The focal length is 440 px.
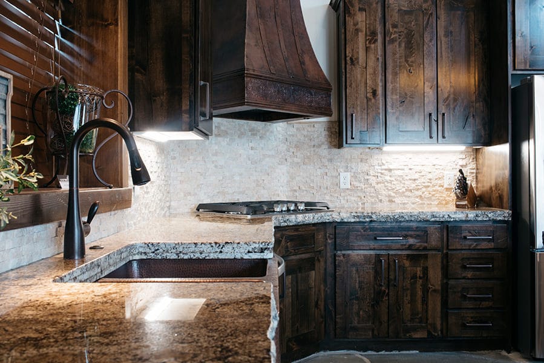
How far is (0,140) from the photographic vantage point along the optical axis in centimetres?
129

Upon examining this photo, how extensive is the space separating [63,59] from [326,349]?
2.19 meters

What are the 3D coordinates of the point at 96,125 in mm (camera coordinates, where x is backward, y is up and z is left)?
(-1325, 168, 526)

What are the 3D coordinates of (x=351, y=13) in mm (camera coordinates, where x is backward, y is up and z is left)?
(-3045, 1156, -550)

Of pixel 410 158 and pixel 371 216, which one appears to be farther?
pixel 410 158

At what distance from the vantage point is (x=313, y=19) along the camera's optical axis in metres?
3.35

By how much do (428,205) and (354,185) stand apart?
0.57 meters

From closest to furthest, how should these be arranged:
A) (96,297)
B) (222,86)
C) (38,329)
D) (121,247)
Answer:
(38,329)
(96,297)
(121,247)
(222,86)

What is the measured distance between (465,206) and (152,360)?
2921 millimetres

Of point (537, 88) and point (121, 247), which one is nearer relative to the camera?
point (121, 247)

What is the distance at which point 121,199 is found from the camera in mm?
1860

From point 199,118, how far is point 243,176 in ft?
3.89

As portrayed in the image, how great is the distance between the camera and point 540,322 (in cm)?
260

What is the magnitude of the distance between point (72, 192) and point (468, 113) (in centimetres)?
268

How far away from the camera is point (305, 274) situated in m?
2.65

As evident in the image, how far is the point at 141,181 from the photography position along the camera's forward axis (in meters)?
1.26

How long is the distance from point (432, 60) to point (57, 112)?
249 cm

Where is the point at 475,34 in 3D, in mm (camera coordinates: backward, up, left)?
(-3066, 1017, -1410)

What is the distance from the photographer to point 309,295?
267 centimetres

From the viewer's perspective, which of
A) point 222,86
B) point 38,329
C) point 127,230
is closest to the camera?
point 38,329

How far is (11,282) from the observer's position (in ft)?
3.41

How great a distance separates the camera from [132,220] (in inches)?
84.7

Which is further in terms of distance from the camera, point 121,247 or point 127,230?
point 127,230
